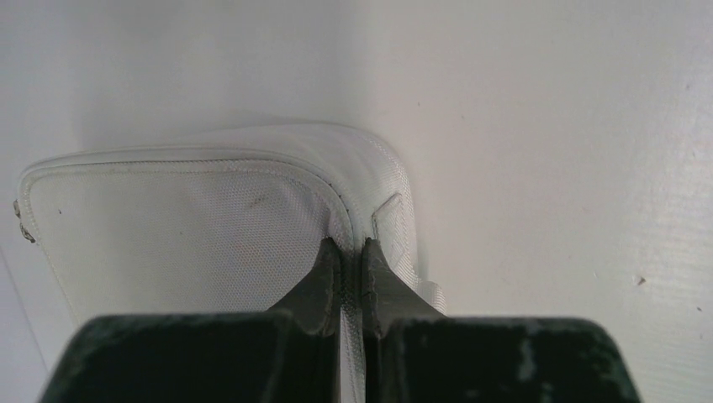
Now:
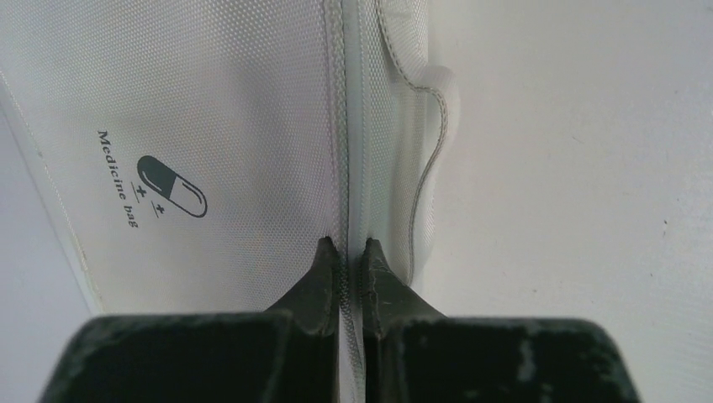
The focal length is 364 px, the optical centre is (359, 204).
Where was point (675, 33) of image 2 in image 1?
[565, 221]
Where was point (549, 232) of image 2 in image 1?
hidden
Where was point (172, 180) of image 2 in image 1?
hidden
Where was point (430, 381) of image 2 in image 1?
on the gripper
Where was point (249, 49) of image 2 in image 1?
[259, 252]
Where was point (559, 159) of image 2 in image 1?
[495, 295]
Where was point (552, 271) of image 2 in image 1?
hidden
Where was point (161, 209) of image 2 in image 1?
hidden
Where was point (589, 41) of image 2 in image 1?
[510, 218]
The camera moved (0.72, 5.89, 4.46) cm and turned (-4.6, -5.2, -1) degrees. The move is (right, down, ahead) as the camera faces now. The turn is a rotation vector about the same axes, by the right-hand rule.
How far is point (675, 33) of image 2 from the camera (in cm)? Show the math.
In image 1: (565, 221)
Lens distortion: small
Without the rotation = (565, 221) rotated by (4.6, 5.2, 1) degrees = (611, 196)
Shift in y = 196 - 33 = 163 px
Pixels from centre = 196 - 204 = -8 px
Depth = (focal length * move down - pixels from centre * move ahead) / shift = (364 * 5.89 - (-8) * 4.46) / 163 = (2143.96 - (-35.68)) / 163 = 2179.64 / 163 = 13.4 cm
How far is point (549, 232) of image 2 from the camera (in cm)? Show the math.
In image 1: hidden, so can't triangulate
Depth by eye ~ 18.0 cm
